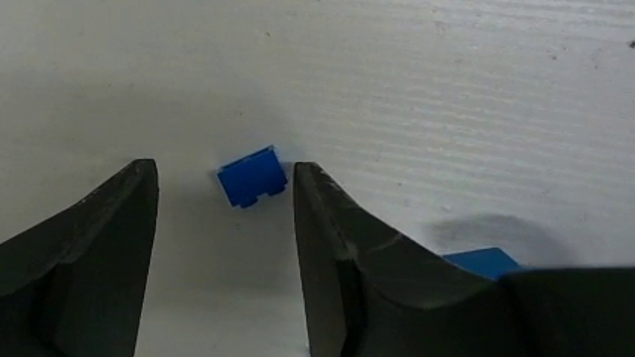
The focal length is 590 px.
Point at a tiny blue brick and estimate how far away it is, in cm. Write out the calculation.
Position in the image: (257, 176)
Opposite edges: (224, 191), (280, 166)
Span in pixels = sqrt((280 - 224)^2 + (191 - 166)^2) = 61 px
True span ≈ 1.6 cm
Depth = focal length * true span / span in pixels = 590 * 1.6 / 61 = 15.5 cm
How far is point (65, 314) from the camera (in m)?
0.076
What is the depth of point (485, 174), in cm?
15.2
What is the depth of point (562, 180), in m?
0.152
